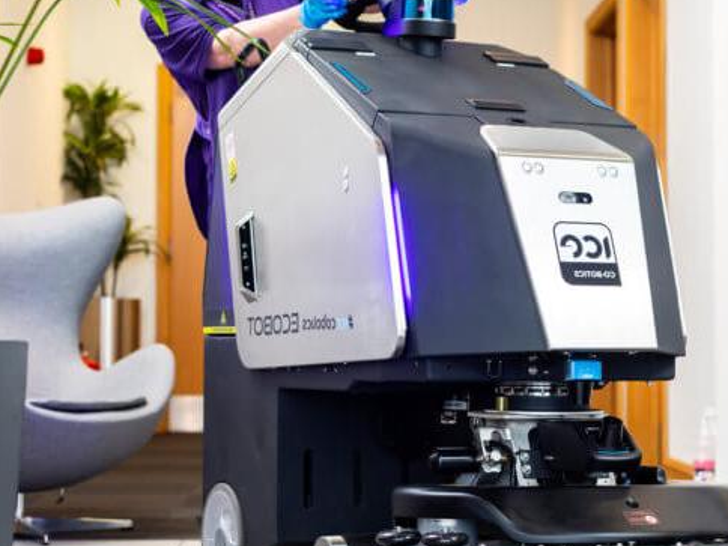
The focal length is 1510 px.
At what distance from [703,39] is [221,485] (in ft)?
7.69

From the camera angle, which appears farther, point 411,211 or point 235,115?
point 235,115

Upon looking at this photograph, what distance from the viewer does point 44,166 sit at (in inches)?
294

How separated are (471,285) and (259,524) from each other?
2.57ft

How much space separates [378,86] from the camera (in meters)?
2.03

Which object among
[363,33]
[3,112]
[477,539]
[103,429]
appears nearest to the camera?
[477,539]

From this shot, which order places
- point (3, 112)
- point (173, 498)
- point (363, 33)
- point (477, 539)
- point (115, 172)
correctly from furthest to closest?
1. point (115, 172)
2. point (3, 112)
3. point (173, 498)
4. point (363, 33)
5. point (477, 539)

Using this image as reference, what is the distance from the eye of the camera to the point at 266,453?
2424 mm

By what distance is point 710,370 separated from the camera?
423cm

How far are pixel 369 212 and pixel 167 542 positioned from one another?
1869mm

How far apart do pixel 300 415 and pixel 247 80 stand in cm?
61

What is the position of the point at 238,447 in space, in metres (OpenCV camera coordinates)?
(-0.21, 0.30, 2.56)

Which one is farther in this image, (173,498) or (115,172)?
(115,172)

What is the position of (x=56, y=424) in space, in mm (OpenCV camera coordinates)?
(-706, 348, 3475)

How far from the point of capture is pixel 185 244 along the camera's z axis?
8.27 meters

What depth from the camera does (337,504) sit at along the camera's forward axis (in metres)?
2.42

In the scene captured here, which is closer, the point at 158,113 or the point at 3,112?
the point at 3,112

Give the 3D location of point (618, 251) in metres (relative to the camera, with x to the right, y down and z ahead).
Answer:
(0.33, -0.03, 1.94)

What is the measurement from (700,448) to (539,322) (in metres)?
2.24

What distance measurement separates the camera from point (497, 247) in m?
1.87

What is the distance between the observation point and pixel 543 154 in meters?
1.93

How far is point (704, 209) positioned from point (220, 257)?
2.05 m

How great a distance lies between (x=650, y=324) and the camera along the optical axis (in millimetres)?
1917
